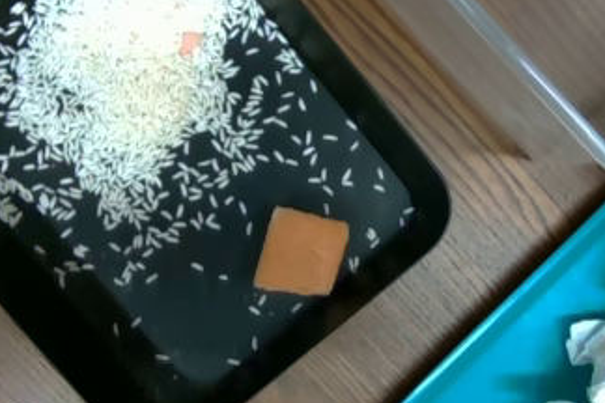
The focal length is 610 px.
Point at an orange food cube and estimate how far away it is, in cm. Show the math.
Location: (307, 237)
Edges: (293, 291), (312, 215)
Span in pixels = sqrt((312 - 293)^2 + (291 - 215)^2) = 78 px
Actual span ≈ 3.7 cm
Distance from the camera = focal length * actual span / span in pixels = 610 * 3.7 / 78 = 28.9 cm
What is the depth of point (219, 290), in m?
0.31
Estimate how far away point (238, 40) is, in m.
0.30
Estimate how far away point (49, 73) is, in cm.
29.6
